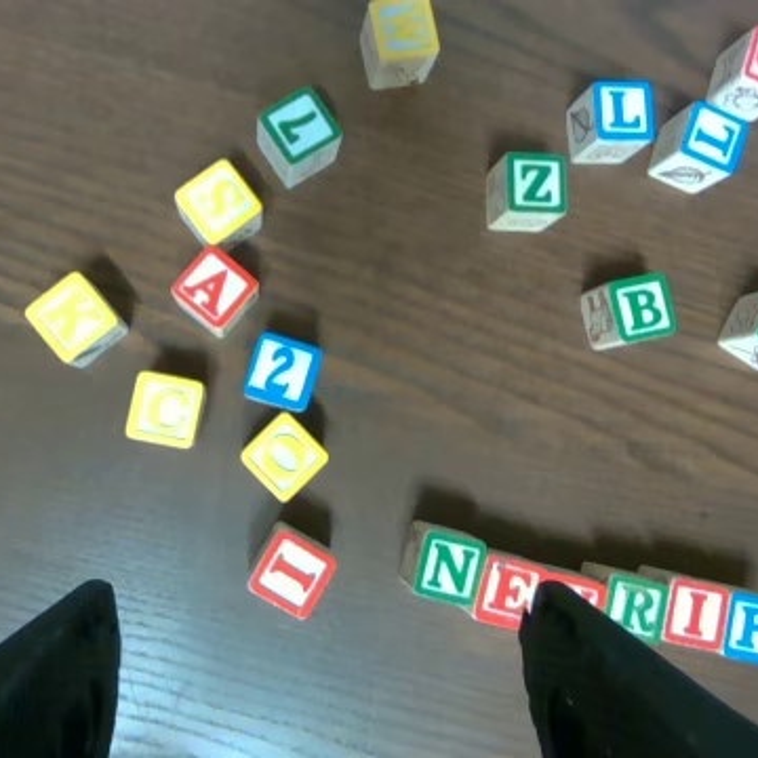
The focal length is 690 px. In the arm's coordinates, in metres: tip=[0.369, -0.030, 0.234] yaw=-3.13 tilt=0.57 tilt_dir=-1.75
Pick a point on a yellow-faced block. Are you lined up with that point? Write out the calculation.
Yellow-faced block: pixel (285, 455)
Spot straight below the gripper: (256, 499)
Error right in the image: about 0.011 m
Error up in the image: about 0.021 m
Image right, in the arm's axes = (cos(yaw), sin(yaw)) = (cos(-3.13), sin(-3.13)) = (-1.000, -0.012)
Image up, in the arm's axes = (-sin(yaw), cos(yaw)) = (0.012, -1.000)
Move = error right * image right + error up * image up = 0.011 * (-1.000, -0.012) + 0.021 * (0.012, -1.000) = (-0.011, -0.021) m
Target = tip + move = (0.369, -0.030) + (-0.011, -0.021) = (0.358, -0.051) m
Distance to move = sqrt((-0.011)^2 + (-0.021)^2) = 0.024 m
Lined up (within 0.02 m)? 0.024 >= 0.02, so no
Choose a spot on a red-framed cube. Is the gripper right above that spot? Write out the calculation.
Red-framed cube: pixel (215, 291)
Spot straight below the gripper: (256, 499)
Error right in the image: about -0.021 m
Error up in the image: about 0.094 m
Image right, in the arm's axes = (cos(yaw), sin(yaw)) = (cos(-3.13), sin(-3.13)) = (-1.000, -0.012)
Image up, in the arm's axes = (-sin(yaw), cos(yaw)) = (0.012, -1.000)
Move = error right * image right + error up * image up = -0.021 * (-1.000, -0.012) + 0.094 * (0.012, -1.000) = (0.022, -0.094) m
Target = tip + move = (0.369, -0.030) + (0.022, -0.094) = (0.391, -0.124) m
Distance to move = sqrt(0.022^2 + (-0.094)^2) = 0.097 m
Lined up (within 0.02 m)? 0.097 >= 0.02, so no
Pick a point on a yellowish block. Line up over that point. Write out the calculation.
Yellowish block: pixel (220, 207)
Spot straight below the gripper: (256, 499)
Error right in the image: about -0.019 m
Error up in the image: about 0.133 m
Image right, in the arm's axes = (cos(yaw), sin(yaw)) = (cos(-3.13), sin(-3.13)) = (-1.000, -0.012)
Image up, in the arm's axes = (-sin(yaw), cos(yaw)) = (0.012, -1.000)
Move = error right * image right + error up * image up = -0.019 * (-1.000, -0.012) + 0.133 * (0.012, -1.000) = (0.021, -0.133) m
Target = tip + move = (0.369, -0.030) + (0.021, -0.133) = (0.390, -0.163) m
Distance to move = sqrt(0.021^2 + (-0.133)^2) = 0.135 m
Lined up before the move (within 0.02 m)? 0.135 >= 0.02, so no
